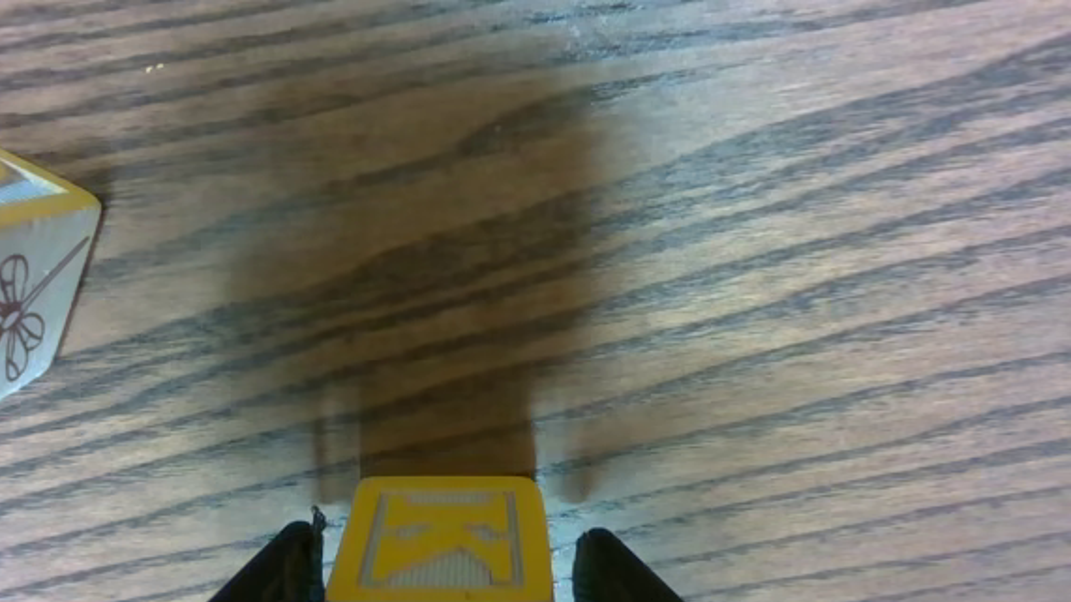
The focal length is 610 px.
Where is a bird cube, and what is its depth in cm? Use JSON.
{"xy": [439, 593], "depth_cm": 7.8}
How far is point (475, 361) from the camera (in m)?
0.097
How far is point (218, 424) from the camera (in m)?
0.102
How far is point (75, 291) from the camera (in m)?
0.092
